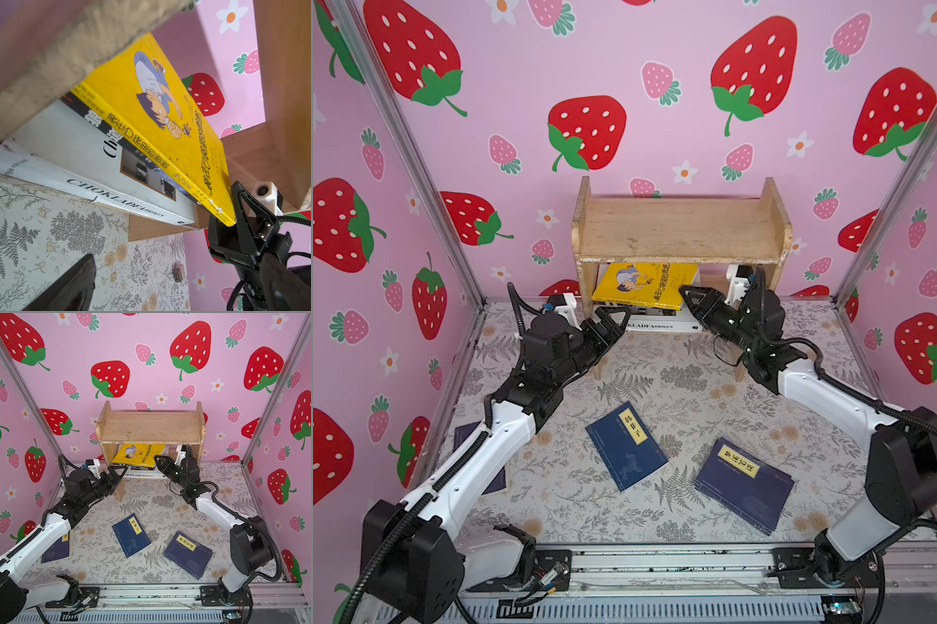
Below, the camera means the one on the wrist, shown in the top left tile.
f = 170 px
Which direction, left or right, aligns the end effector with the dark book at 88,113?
left
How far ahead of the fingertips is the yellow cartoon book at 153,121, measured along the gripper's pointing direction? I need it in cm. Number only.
7.2
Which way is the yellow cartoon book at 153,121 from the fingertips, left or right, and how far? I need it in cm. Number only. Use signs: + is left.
1.8
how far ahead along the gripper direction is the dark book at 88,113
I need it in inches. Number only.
1.5
